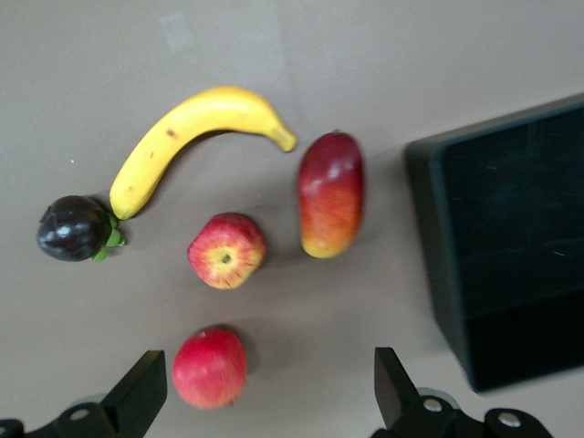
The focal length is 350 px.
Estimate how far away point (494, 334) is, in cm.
38.7
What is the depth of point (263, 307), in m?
0.40
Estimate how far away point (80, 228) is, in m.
0.32
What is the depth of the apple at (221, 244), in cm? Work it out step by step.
Physical size ~ 6.1 cm
Edge pixels: (203, 226), (251, 274)
Apparent size = sqrt((251 - 203)**2 + (274 - 226)**2) = 68 px
Distance from the camera = focal length * physical size / apparent size = 350 * 6.1 / 68 = 31.4 cm
